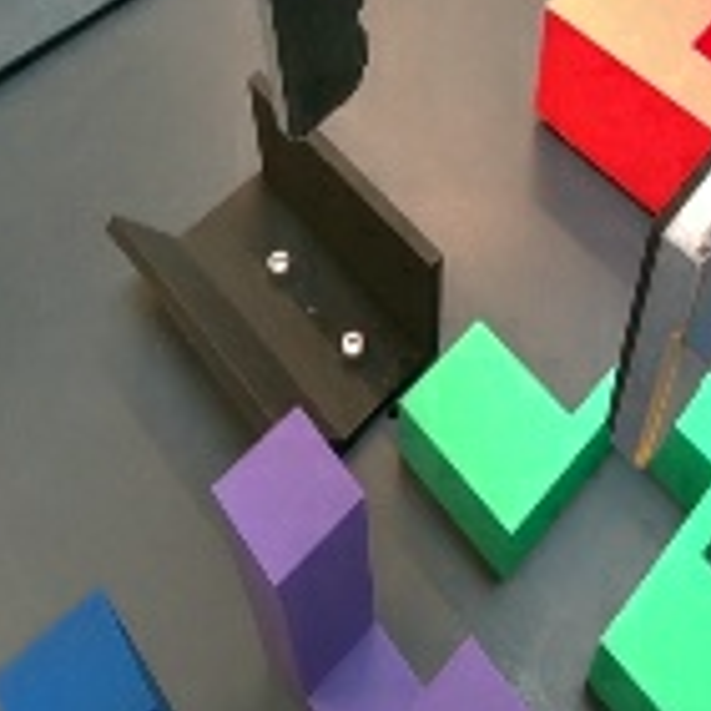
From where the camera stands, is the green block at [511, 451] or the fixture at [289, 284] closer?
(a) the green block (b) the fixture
a
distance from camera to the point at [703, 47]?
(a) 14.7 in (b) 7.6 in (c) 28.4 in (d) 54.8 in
a
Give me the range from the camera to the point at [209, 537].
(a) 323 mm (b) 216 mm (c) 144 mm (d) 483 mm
a
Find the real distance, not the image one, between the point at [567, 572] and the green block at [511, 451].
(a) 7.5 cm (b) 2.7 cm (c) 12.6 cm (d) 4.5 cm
d
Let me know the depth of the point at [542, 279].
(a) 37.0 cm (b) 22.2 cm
a
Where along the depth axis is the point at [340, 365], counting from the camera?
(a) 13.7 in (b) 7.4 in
a
